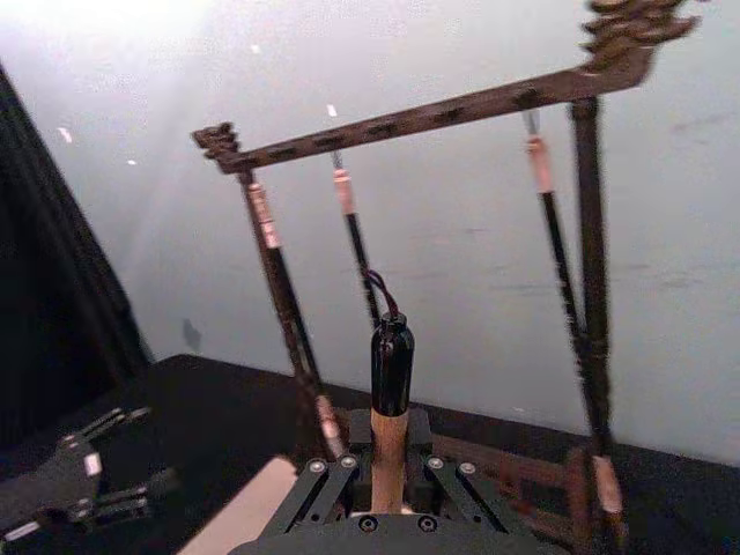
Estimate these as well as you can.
I want to know how far the spot at (368, 319) is from the camera.
56.7 centimetres

How far does the shaft at (390, 444) sit from the spot at (165, 53)?
60.4 centimetres

What depth would a depth sensor at the camera report for the shaft at (390, 444)?
14.4 centimetres

what depth is the spot at (652, 276) at
36.1 centimetres

Assess if the spot at (171, 266) is at a larger distance from the camera than the spot at (368, 161).
Yep

how far apart the spot at (171, 266) and the spot at (368, 319)
41.1 centimetres

What's the z-distance of the spot at (311, 24) from the camera?
43.8 centimetres

